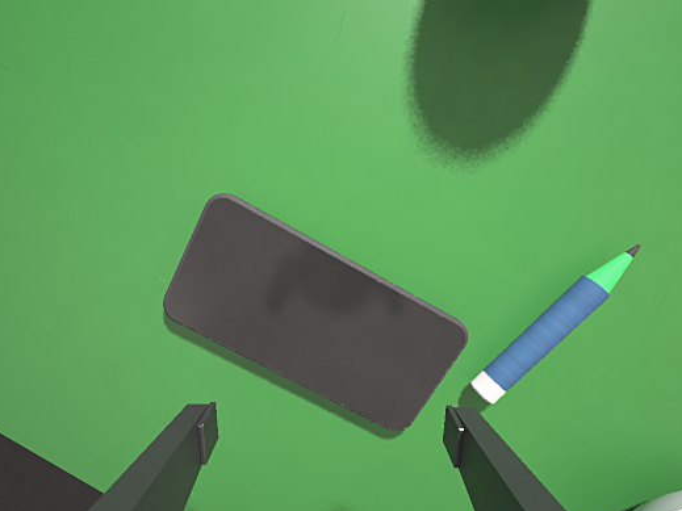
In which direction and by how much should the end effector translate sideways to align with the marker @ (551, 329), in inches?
4.1 in to the right, roughly.
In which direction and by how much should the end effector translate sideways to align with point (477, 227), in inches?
2.7 in to the right, roughly.
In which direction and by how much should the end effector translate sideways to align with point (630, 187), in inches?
5.4 in to the right, roughly.
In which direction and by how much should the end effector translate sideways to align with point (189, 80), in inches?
2.5 in to the left, roughly.
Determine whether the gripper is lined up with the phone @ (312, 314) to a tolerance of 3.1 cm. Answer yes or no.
Yes.
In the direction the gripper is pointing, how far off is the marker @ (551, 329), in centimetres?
About 6.7 cm, forward only.
